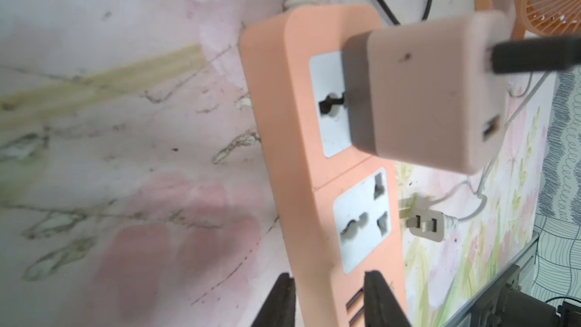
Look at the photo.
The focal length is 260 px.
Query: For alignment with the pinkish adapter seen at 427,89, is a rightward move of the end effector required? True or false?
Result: True
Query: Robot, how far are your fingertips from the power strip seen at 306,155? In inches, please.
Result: ~1.8 inches
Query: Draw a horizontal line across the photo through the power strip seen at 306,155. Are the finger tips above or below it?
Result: Below
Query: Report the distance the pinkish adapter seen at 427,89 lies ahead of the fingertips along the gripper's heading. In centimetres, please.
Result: ~0.7 centimetres
